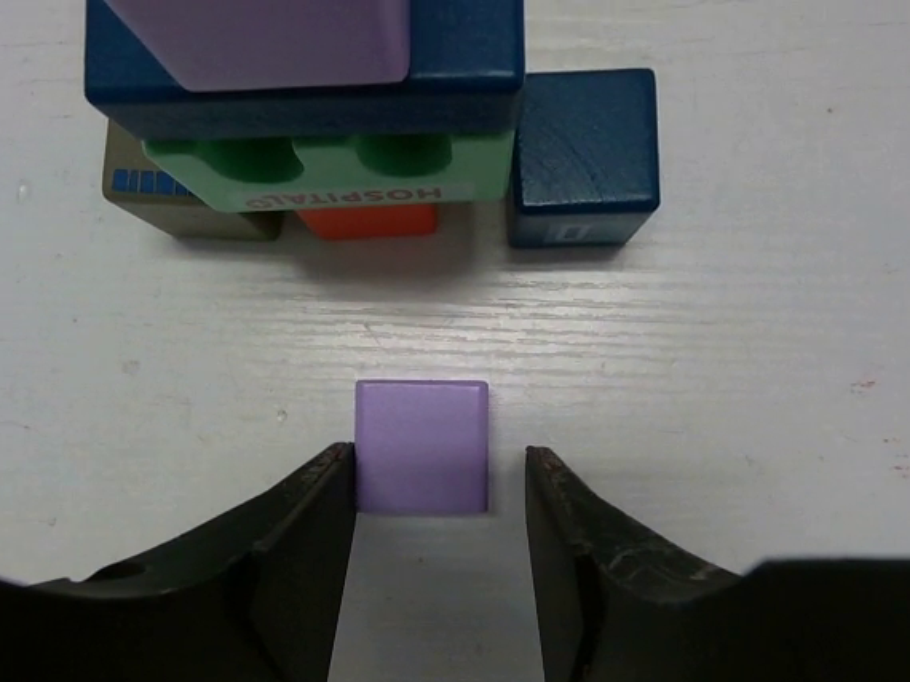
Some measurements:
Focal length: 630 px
**Question:** Which way, left or right, should the robot turn its wrist to bring the small purple wooden cube located at (229, 43) to the middle of the picture?
**Answer:** Left.

**Question:** Panning which way, right or left, would be a mistake if you want the green block located at (254, 174) centred in the shot?
**Answer:** Right.

**Question:** From the camera's view, does putting your hand on the right side of the plain purple cube located at (420, 430) and pushing move the plain purple cube located at (420, 430) toward the small purple wooden cube located at (229, 43)?
**Answer:** Yes.

**Question:** Interpolating halfway from the plain purple cube located at (420, 430) toward the green block located at (254, 174), is the new point to the right or left of where you started?
**Answer:** Left.

